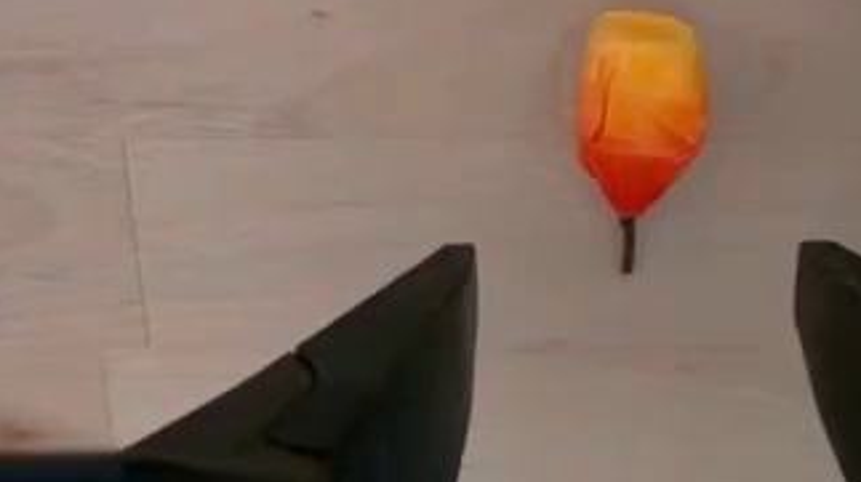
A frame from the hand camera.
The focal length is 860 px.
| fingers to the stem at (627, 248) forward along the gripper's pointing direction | 2.2 in |
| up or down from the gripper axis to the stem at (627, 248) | down |
